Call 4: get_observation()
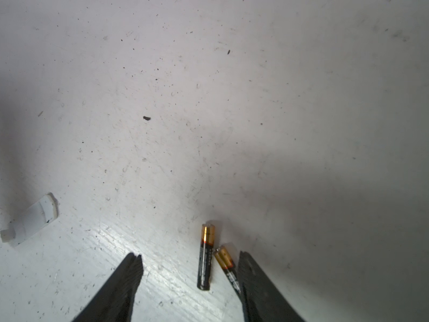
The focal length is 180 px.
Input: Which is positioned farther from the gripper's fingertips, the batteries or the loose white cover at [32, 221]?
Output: loose white cover
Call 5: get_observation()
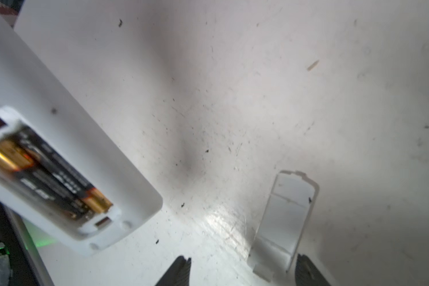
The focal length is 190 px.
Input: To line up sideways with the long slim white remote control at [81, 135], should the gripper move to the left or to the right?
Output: left
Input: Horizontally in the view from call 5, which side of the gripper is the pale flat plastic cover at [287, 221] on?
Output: right
